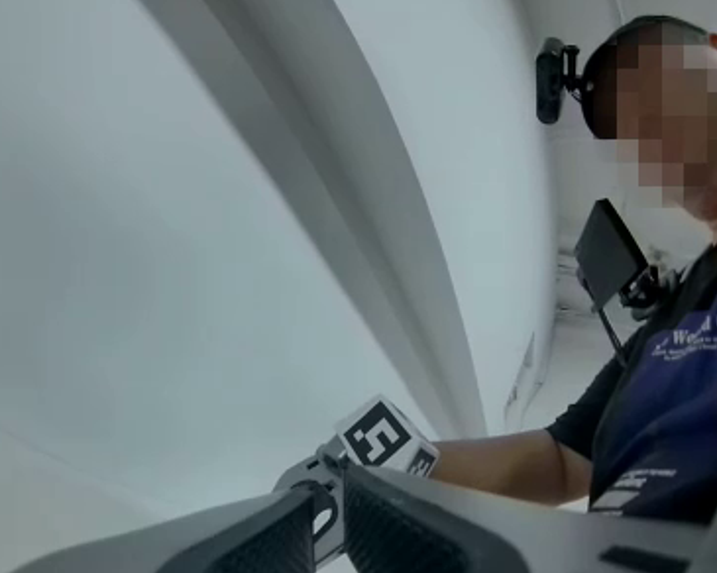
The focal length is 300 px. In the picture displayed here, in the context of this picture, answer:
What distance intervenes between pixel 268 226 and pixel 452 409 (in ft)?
4.042

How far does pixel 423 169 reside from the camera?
53.5cm

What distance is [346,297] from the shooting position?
0.678m

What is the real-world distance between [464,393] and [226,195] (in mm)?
1093

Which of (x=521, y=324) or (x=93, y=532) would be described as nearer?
(x=93, y=532)

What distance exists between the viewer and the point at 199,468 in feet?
1.392

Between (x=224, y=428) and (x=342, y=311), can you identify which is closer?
(x=224, y=428)

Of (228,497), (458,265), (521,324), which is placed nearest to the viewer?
(228,497)

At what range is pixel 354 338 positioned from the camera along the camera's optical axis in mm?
714

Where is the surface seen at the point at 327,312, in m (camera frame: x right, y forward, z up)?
(-0.067, 0.635, -0.057)

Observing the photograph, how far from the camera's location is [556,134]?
155.0 cm

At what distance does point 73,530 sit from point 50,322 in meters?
0.355

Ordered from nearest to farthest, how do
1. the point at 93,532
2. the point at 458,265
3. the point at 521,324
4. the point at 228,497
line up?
the point at 93,532, the point at 228,497, the point at 458,265, the point at 521,324

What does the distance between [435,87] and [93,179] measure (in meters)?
0.612

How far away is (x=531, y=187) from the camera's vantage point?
123.8 centimetres

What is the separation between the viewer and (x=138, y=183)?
0.336 metres

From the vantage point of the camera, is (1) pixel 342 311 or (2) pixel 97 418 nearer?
(2) pixel 97 418

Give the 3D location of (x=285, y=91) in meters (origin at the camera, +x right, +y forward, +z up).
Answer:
(-0.123, 0.492, 0.363)

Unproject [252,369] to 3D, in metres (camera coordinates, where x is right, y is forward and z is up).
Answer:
(-0.193, 0.503, -0.152)

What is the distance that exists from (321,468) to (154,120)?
1.622 ft

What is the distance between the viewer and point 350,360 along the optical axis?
712 mm

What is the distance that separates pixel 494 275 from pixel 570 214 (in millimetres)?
1578

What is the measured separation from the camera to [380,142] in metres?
0.508
